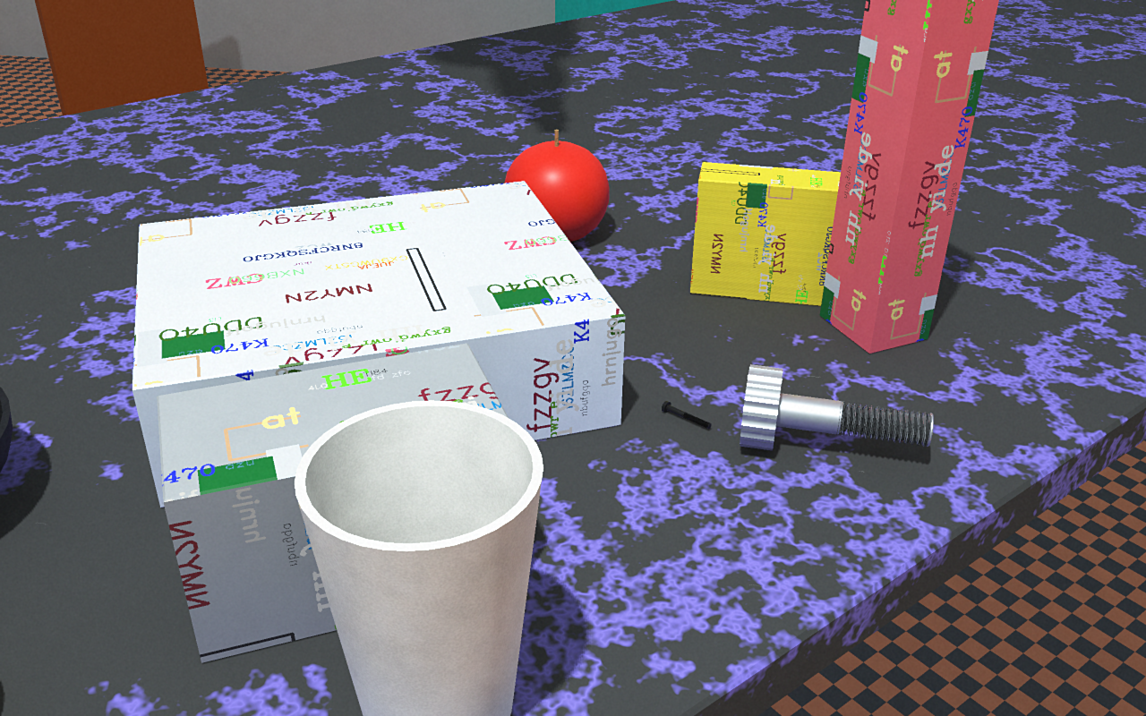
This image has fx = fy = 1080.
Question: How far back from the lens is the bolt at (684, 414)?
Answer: 52.4 cm

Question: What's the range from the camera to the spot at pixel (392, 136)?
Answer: 86.3 cm

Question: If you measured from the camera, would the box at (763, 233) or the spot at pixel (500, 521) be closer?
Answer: The spot at pixel (500, 521)

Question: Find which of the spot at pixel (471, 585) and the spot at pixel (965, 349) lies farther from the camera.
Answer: The spot at pixel (965, 349)

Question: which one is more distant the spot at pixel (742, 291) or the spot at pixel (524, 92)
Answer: The spot at pixel (524, 92)

